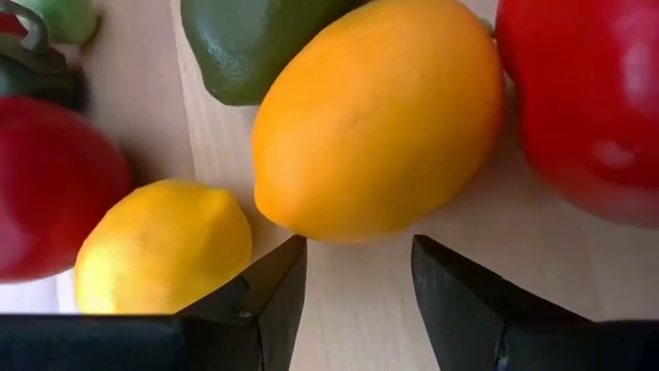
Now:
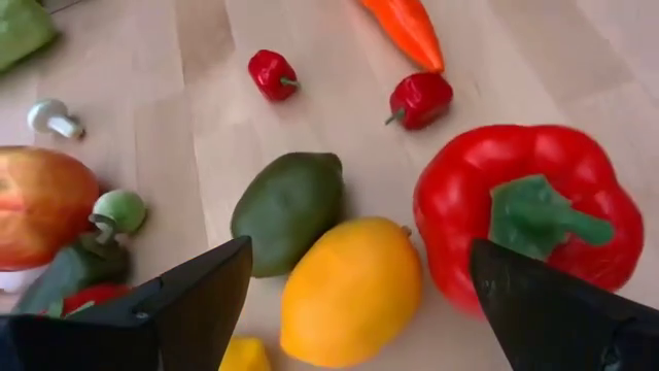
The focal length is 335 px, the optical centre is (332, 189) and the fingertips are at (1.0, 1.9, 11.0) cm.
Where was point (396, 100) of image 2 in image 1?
out of view
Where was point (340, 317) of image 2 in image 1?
[346, 159]
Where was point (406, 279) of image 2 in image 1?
[479, 98]
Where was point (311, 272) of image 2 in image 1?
[303, 80]
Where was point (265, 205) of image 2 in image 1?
out of view
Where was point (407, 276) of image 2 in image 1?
[481, 93]
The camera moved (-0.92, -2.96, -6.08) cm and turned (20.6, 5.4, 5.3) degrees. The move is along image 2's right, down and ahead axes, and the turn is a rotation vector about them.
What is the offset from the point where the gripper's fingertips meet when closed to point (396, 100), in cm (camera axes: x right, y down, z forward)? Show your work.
Same point in image 1: out of view, so can't triangulate
Depth ≈ 20.7 cm
Right of the camera = (x − centre x) × depth ÷ focal length = (396 − 332) × 20.7 ÷ 335 = 4.0 cm
Down from the camera = (y − centre y) × depth ÷ focal length = (100 − 189) × 20.7 ÷ 335 = -5.5 cm
From the fingertips = (right, down, depth) − fingertips = (4.0, -5.5, 20.7) − (1.0, 1.9, 11.0) = (3.0, -7.4, 9.7) cm
Between the fingers? no
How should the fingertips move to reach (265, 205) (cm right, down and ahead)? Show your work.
Same point in image 1: out of view, so can't triangulate
Depth ≈ 17.2 cm
Right of the camera = (x − centre x) × depth ÷ focal length = (265 − 332) × 17.2 ÷ 335 = -3.4 cm
Down from the camera = (y − centre y) × depth ÷ focal length = (205 − 189) × 17.2 ÷ 335 = 0.8 cm
From the fingertips = (right, down, depth) − fingertips = (-3.4, 0.8, 17.2) − (1.0, 1.9, 11.0) = (-4.4, -1.1, 6.2) cm
Between the fingers? no
